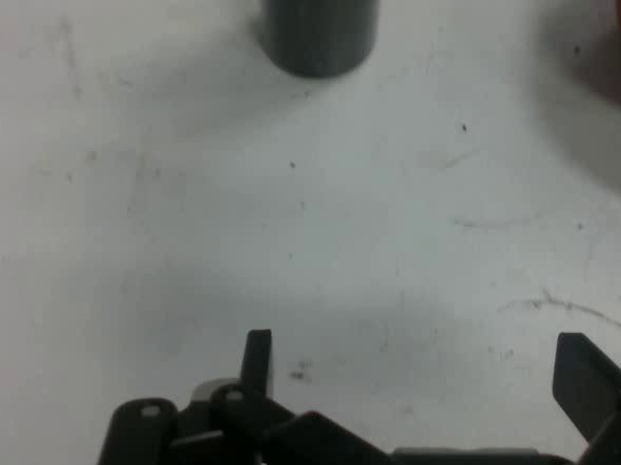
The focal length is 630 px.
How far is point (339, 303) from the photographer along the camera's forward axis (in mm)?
291

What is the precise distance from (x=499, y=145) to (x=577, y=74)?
6.6 centimetres

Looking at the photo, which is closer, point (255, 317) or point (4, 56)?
point (255, 317)

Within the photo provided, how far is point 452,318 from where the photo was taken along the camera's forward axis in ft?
0.942

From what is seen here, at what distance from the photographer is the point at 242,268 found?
0.299 metres

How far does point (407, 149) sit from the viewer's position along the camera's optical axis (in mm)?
328

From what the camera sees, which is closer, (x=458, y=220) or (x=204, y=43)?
(x=458, y=220)

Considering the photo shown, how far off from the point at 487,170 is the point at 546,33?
10.1 cm

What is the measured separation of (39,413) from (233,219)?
0.120 m

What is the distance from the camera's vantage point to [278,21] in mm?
319

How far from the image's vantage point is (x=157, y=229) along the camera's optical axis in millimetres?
308

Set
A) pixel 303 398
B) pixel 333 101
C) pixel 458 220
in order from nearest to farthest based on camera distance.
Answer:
1. pixel 303 398
2. pixel 458 220
3. pixel 333 101

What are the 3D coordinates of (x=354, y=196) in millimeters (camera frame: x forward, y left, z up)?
(316, -22, 18)

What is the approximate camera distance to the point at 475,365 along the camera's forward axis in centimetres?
27.8

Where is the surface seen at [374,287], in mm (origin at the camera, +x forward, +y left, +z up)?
(294, -30, -25)

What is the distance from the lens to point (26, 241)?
12.03 inches

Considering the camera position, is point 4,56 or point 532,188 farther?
point 4,56

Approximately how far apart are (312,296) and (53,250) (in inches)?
4.95

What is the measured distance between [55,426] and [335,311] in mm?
129

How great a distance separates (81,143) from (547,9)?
27.1cm

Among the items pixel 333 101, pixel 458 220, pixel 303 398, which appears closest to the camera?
pixel 303 398

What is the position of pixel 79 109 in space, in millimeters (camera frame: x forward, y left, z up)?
(341, 123, 66)

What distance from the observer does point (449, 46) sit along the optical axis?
359mm
